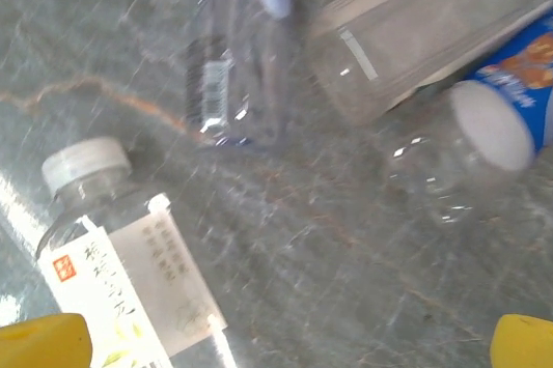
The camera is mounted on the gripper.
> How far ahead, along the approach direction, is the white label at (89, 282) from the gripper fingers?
8.0 centimeters forward.
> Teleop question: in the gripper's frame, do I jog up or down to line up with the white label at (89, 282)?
Move the gripper down.
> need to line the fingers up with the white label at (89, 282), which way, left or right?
Left, judging by the image.
